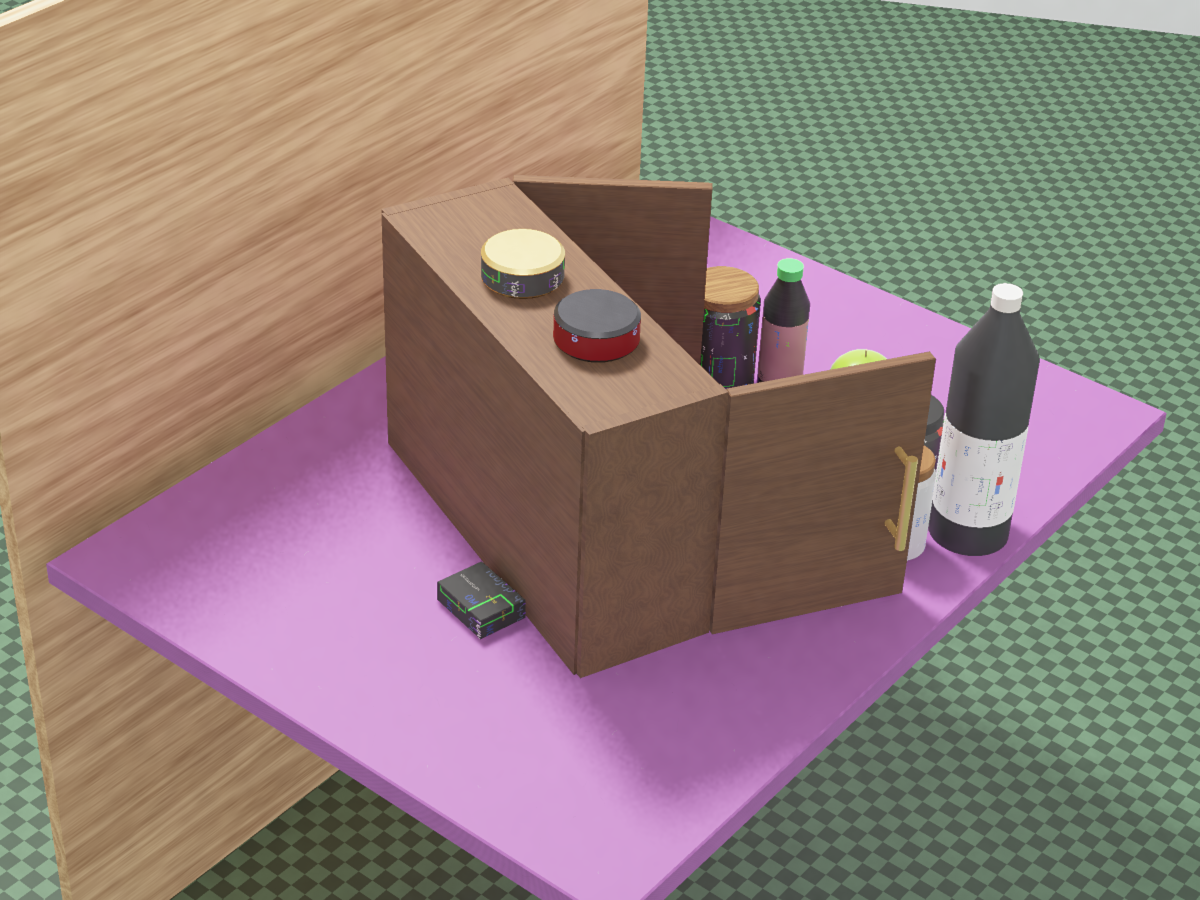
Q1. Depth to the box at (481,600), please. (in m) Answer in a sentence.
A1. From the viewpoint of this photo, the box at (481,600) is 2.34 m away.

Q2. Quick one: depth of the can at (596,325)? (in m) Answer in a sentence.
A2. Looking through the camera, the can at (596,325) is about 2.19 m away.

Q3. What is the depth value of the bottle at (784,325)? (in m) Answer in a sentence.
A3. In camera coordinates, the bottle at (784,325) has a depth of 2.63 m.

